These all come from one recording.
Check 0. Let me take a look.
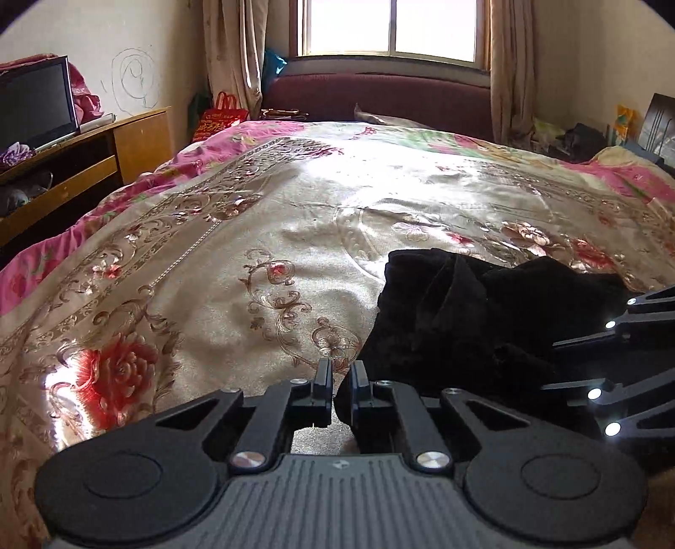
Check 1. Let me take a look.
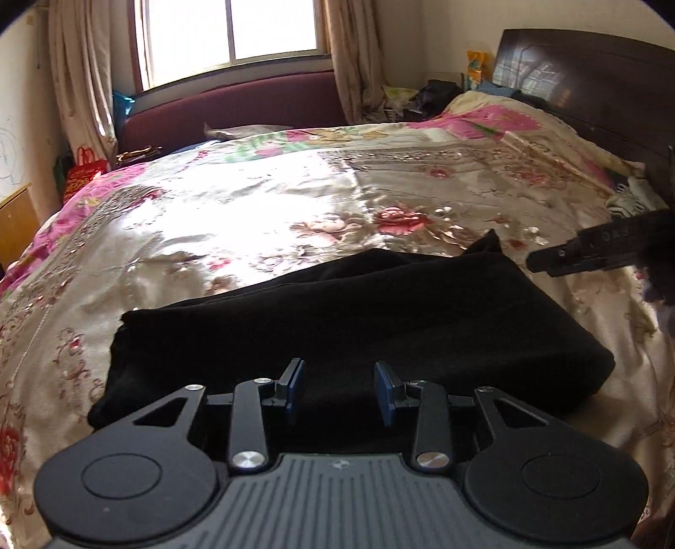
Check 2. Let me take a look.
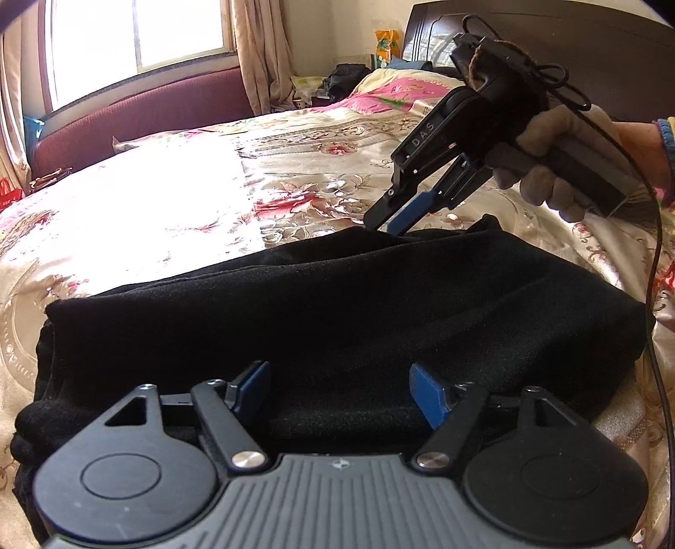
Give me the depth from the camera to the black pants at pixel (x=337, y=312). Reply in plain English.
The camera is separated from the black pants at pixel (x=337, y=312) by 166 mm.
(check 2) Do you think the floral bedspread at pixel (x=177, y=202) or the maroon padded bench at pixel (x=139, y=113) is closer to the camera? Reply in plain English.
For the floral bedspread at pixel (x=177, y=202) versus the maroon padded bench at pixel (x=139, y=113), closer to the camera is the floral bedspread.
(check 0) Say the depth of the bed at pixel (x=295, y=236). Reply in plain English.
The picture puts the bed at pixel (x=295, y=236) at a depth of 344 mm.
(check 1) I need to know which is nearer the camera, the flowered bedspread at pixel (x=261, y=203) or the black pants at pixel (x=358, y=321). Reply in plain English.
Weighing the flowered bedspread at pixel (x=261, y=203) against the black pants at pixel (x=358, y=321) for camera distance, the nearer is the black pants.
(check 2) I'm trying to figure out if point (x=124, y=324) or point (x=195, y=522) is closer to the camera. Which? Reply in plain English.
Between point (x=195, y=522) and point (x=124, y=324), the nearer to the camera turns out to be point (x=195, y=522).
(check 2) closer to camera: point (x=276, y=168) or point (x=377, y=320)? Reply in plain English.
Of the two, point (x=276, y=168) and point (x=377, y=320), the one nearest the camera is point (x=377, y=320).
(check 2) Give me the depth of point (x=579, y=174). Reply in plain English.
From where the picture was taken, point (x=579, y=174) is about 165 mm away.
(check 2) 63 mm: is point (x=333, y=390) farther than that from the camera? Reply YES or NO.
YES.
